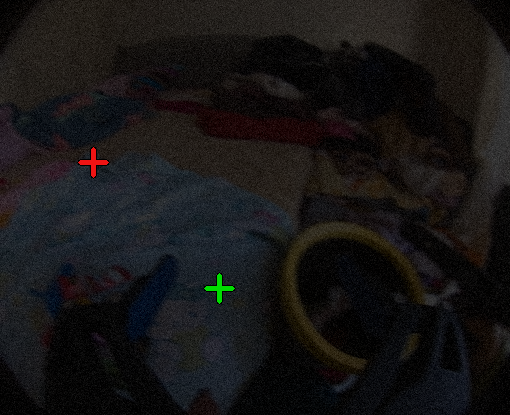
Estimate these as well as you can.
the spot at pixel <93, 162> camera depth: 365 mm
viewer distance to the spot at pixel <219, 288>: 236 mm
